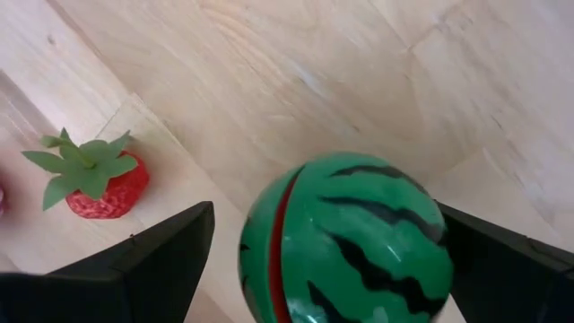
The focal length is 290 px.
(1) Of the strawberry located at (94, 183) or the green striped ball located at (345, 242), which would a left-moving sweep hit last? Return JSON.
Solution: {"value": "the strawberry"}
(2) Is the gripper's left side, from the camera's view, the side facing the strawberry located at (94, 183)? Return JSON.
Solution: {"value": "yes"}
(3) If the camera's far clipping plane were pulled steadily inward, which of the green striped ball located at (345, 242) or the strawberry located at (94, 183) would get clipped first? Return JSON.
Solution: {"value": "the strawberry"}
